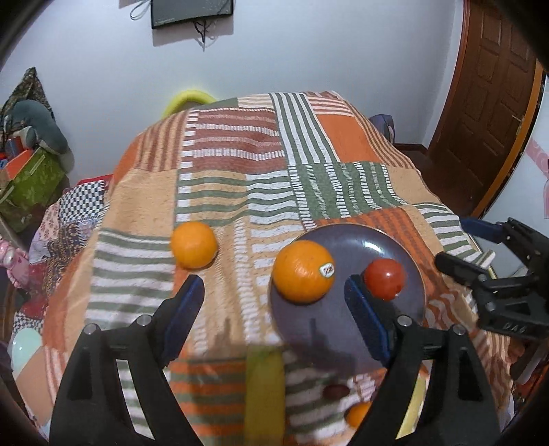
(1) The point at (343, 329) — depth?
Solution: ~205mm
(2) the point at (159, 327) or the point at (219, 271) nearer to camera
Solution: the point at (159, 327)
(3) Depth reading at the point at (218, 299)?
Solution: ~233mm
